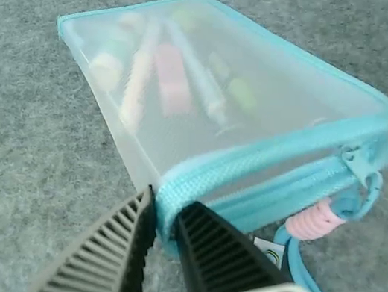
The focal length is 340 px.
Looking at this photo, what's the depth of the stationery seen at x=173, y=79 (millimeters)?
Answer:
Roughly 206 mm.
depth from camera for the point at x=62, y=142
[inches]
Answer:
The camera is 8.5 in from the point at x=62, y=142.
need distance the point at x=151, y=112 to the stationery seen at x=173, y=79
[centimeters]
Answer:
I get 3.2 cm.
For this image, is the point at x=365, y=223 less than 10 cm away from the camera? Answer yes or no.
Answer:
no
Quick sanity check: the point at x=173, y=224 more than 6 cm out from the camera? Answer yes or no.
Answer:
yes
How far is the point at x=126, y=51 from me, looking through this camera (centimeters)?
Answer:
I'd say 22.1 cm.
